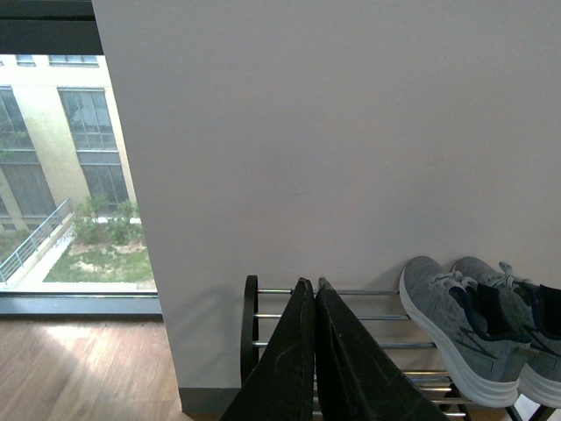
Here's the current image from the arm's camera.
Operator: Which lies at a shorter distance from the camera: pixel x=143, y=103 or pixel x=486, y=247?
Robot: pixel x=143, y=103
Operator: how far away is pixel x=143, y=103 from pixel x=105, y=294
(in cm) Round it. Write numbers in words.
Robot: one hundred centimetres
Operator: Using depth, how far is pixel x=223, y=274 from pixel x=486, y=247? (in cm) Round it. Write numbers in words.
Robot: forty-five centimetres
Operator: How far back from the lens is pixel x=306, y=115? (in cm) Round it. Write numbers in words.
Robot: forty-eight centimetres
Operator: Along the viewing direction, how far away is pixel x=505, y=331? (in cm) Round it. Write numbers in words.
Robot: forty-two centimetres
